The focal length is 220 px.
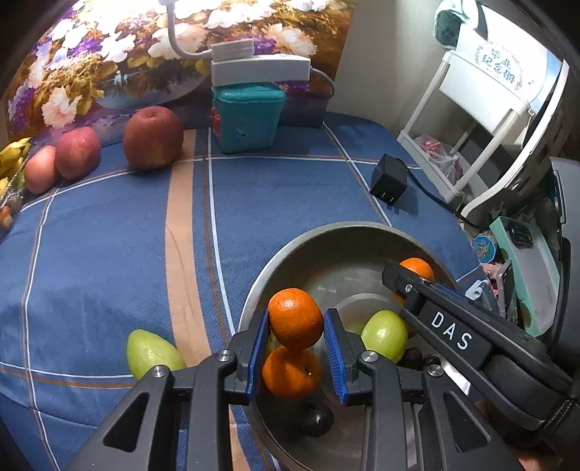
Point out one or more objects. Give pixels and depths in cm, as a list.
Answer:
- dark fruit (317, 420): 11.9 cm
- teal box (246, 116): 21.2 cm
- steel bowl (327, 235): 18.3 cm
- green pear (152, 353): 10.8 cm
- black charger (389, 180): 24.8 cm
- green fruit (385, 335): 14.6 cm

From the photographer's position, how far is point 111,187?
185 millimetres

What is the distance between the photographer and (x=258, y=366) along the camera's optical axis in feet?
0.27

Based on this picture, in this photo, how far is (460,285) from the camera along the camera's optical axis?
24.3cm

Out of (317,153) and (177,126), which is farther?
(317,153)

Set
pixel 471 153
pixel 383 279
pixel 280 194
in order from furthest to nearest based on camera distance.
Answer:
pixel 471 153
pixel 280 194
pixel 383 279

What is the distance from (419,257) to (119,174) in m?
0.36

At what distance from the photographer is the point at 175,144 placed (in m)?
0.20

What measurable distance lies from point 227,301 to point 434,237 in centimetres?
28.0

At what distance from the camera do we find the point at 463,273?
0.26 meters

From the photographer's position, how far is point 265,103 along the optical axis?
8.00 inches

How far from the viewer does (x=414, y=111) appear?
38.8 cm

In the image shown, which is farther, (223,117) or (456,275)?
(456,275)

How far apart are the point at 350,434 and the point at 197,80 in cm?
42.6

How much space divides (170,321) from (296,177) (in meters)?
0.20

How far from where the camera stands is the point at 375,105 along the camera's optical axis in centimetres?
39.7

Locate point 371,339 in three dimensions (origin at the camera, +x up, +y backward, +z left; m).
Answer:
(-0.062, -0.149, -0.058)

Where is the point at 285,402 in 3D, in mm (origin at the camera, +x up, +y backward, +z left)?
(-106, -135, 5)
